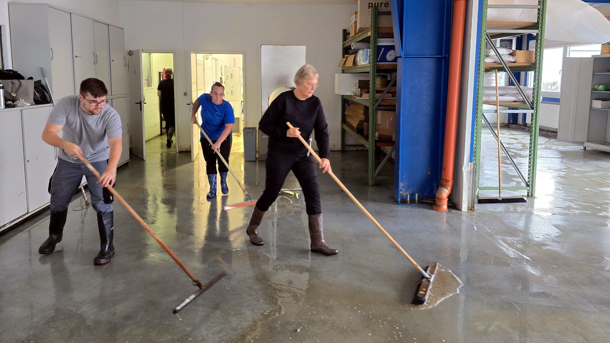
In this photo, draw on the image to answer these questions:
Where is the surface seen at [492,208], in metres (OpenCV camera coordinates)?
(2.29, 0.45, 5.77)

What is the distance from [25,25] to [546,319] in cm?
644

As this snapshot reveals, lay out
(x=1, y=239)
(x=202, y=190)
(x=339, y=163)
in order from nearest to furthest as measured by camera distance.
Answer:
(x=1, y=239) → (x=202, y=190) → (x=339, y=163)

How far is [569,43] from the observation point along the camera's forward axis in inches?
388

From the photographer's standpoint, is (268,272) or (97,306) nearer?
(97,306)

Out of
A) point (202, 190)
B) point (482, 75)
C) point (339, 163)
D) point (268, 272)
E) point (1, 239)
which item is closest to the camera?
point (268, 272)

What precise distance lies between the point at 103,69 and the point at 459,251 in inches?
250

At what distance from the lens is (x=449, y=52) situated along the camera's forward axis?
18.3ft

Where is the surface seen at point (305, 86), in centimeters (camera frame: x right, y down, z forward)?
(1, -68, 380)

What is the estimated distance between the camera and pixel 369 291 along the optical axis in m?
3.51

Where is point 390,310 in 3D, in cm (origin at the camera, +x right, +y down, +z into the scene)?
(58, 94, 322)

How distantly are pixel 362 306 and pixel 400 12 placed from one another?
3.70 metres

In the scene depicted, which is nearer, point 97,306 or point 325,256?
point 97,306

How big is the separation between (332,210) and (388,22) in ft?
9.51

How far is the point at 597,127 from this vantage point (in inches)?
412

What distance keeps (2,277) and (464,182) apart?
471cm

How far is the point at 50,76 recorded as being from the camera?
604 cm

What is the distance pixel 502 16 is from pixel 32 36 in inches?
231

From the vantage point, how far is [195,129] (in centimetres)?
996

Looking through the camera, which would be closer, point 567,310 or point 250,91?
point 567,310

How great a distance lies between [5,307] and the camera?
3.23m

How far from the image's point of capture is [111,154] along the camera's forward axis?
12.0 feet

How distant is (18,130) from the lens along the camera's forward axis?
16.5 ft
